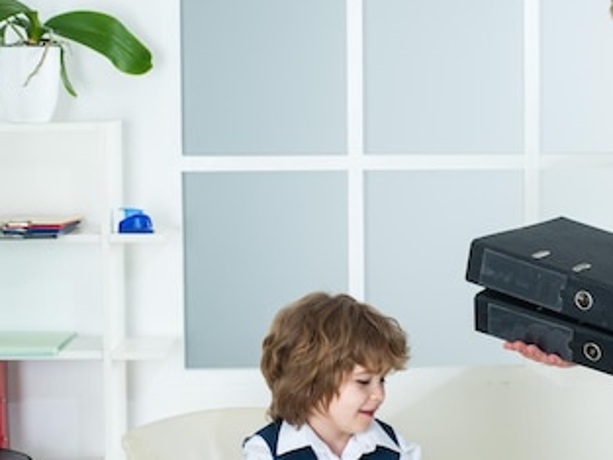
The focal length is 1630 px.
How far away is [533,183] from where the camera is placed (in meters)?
4.05

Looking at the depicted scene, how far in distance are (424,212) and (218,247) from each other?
1.71 ft

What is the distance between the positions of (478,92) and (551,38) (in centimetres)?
22

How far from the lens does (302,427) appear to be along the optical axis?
2921 millimetres

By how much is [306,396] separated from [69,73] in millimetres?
1499

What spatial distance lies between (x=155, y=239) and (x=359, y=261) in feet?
1.71

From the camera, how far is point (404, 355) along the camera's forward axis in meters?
2.91

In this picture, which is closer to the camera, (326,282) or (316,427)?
(316,427)

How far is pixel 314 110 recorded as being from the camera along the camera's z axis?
408cm

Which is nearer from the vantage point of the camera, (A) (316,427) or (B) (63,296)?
(A) (316,427)

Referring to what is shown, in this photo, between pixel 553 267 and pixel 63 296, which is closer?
pixel 553 267

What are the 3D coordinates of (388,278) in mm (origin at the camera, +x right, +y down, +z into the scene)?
(205, 122, 4084)

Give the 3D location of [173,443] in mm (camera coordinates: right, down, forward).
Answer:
(-267, 428, 3291)

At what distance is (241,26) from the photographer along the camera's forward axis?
406 cm

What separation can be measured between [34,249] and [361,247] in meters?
0.82

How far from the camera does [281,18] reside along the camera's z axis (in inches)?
160

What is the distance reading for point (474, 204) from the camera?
4.06 metres

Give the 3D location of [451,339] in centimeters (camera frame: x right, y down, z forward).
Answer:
(36, 28, 410)

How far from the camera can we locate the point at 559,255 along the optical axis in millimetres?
2737

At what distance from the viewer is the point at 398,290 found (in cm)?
408

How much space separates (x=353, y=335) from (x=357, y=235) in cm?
119
